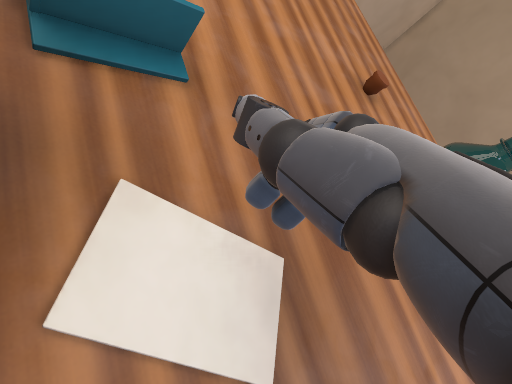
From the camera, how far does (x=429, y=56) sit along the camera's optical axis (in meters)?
2.78

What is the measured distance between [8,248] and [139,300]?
0.195 ft

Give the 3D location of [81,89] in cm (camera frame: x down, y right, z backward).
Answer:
(-6.1, -10.4, -19.0)

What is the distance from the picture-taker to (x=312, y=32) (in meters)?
0.46

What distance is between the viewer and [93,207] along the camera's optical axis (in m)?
0.16

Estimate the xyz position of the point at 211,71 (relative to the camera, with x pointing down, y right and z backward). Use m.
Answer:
(-0.105, -0.039, -0.275)

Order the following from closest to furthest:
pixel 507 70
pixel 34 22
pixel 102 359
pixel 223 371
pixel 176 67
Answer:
pixel 102 359 < pixel 223 371 < pixel 34 22 < pixel 176 67 < pixel 507 70

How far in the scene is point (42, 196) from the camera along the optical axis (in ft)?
0.49

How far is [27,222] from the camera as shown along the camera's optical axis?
143 mm

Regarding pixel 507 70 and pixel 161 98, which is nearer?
pixel 161 98

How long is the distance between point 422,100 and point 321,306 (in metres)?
3.12

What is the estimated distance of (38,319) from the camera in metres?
0.13

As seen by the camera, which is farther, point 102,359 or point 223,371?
point 223,371

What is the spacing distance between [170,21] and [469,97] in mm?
3029

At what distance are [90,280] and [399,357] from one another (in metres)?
0.24

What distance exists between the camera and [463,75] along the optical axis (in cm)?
260.0

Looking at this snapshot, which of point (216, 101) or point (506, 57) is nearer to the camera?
point (216, 101)

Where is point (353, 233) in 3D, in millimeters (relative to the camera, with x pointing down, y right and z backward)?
(9, 22, -72)

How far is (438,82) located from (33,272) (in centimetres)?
324.7

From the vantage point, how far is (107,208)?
16.4cm

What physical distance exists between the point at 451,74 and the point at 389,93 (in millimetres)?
2662

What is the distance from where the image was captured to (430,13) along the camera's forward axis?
9.075 feet

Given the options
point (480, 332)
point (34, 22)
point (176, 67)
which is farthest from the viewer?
point (176, 67)
